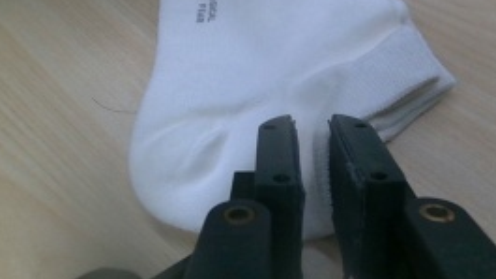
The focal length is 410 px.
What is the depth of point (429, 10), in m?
0.149
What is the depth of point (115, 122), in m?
0.135
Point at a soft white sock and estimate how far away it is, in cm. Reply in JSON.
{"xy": [292, 40], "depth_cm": 13.3}
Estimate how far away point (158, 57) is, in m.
0.140
